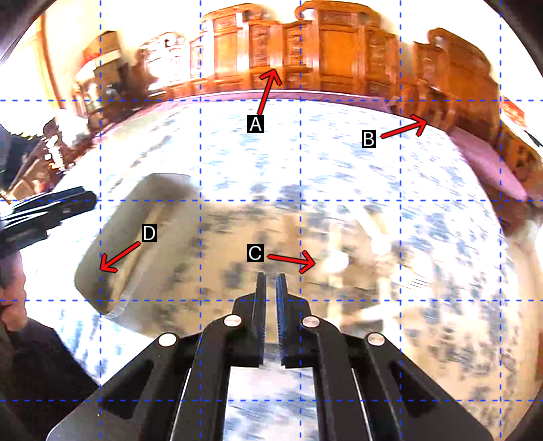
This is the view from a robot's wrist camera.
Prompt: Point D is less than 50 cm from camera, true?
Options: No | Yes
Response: Yes

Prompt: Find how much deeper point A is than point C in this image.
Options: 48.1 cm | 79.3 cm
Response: 79.3 cm

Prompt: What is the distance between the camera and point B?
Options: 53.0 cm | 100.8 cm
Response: 53.0 cm

